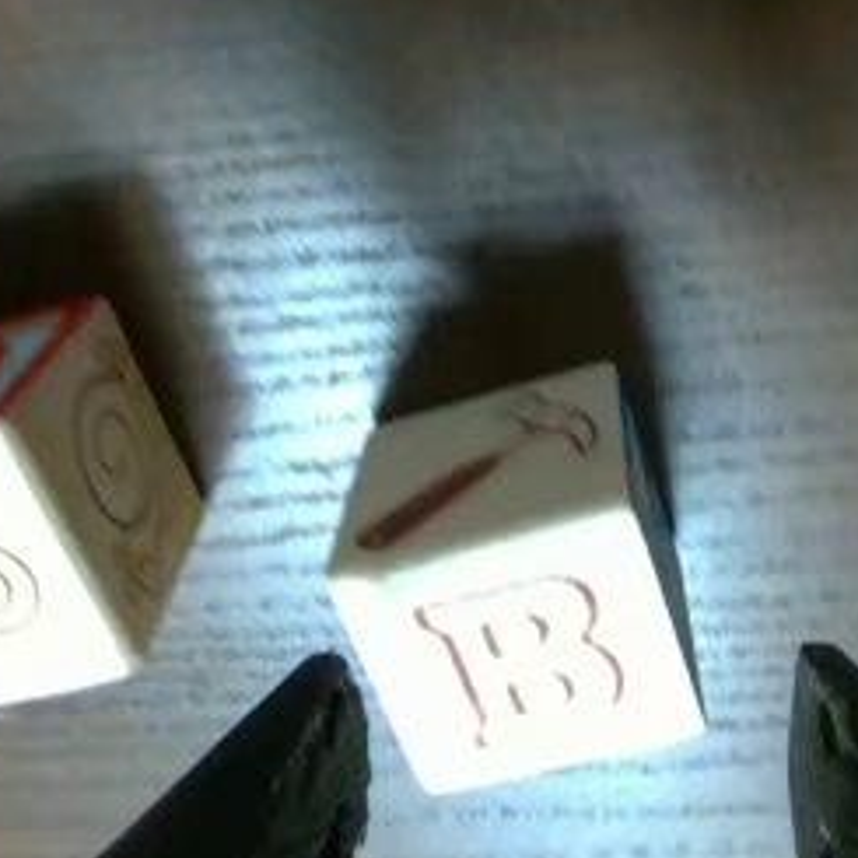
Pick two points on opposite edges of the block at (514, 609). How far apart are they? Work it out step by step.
Physical size: about 4.0 cm
Edge pixels: (457, 403), (558, 764)
Size in pixels = sqrt((558 - 457)^2 + (764 - 403)^2) = 375 px
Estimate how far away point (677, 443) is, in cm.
13.6
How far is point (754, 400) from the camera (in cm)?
13.4
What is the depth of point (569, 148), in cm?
12.1
